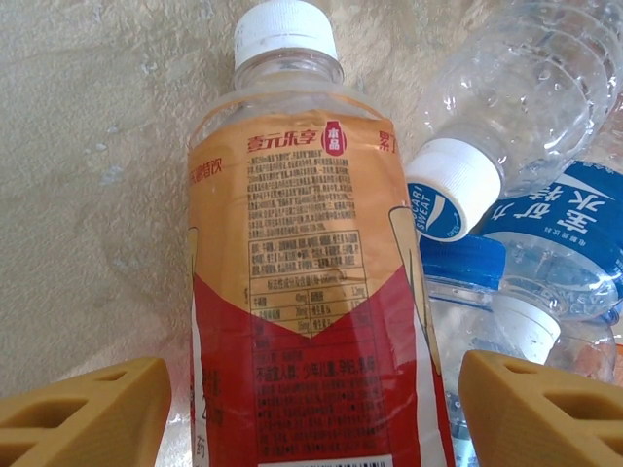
Seen from the camera, does reaching the orange-and-red labelled bottle near (311,272) from its right put the hand between the blue-labelled bottle near (569,229) and the orange-and-red labelled bottle near (311,272)?
Yes.
A hand reaching in from which edge of the photo is more likely to knock the blue-labelled bottle near (569,229), left or right?
Right.
Moving straight from the camera at a steady speed, which of the blue-labelled bottle near (569,229) or the orange-and-red labelled bottle near (311,272) would be reached sooner?
The orange-and-red labelled bottle.
